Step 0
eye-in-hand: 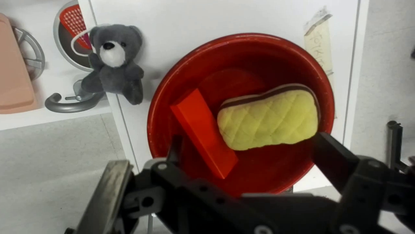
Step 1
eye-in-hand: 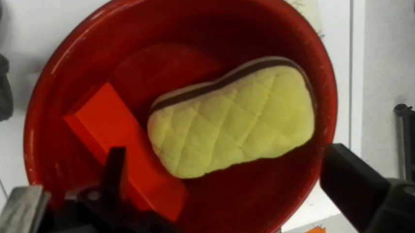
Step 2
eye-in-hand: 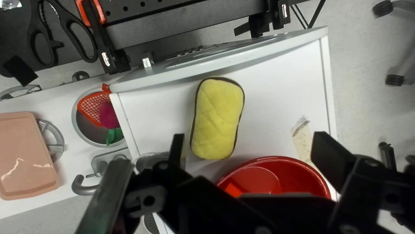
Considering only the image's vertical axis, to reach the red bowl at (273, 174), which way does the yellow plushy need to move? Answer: down
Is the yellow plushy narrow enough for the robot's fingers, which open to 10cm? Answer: yes
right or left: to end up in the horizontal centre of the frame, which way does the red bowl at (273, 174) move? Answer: left
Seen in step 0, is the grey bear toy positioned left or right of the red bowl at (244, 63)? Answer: left
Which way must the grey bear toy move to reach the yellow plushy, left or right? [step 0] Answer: right
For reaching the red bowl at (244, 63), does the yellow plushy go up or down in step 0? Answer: up
